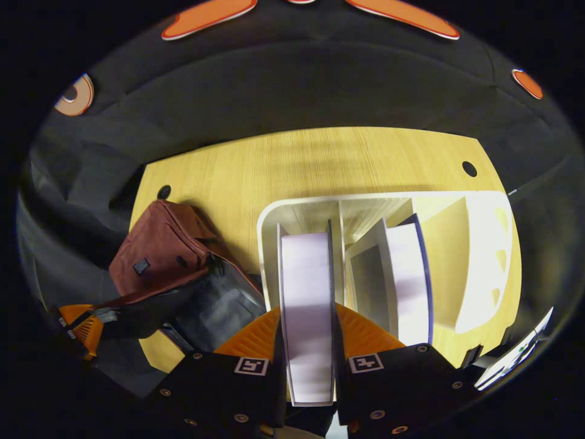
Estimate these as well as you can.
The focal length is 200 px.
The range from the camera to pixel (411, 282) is 11.3 cm.
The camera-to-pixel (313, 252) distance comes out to 13.7 cm.
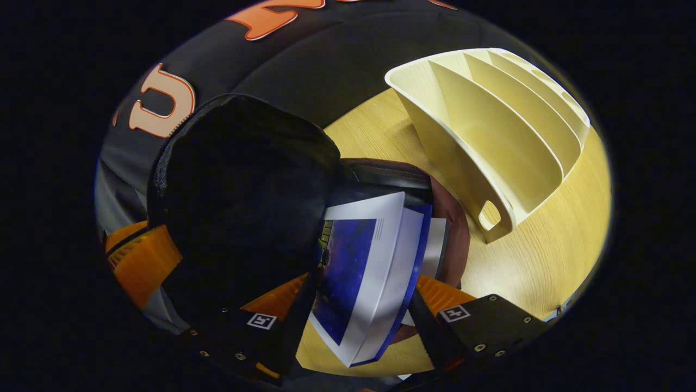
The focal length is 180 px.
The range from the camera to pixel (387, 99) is 38.1 cm.
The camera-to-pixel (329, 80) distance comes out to 32.4 cm.
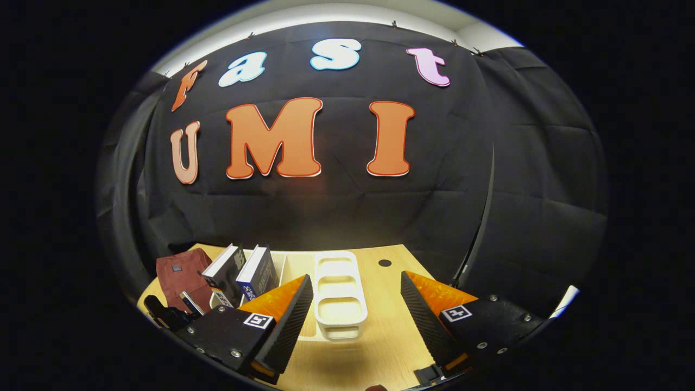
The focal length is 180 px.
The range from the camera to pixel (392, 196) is 69.4 cm.
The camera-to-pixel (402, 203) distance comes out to 71.3 cm.
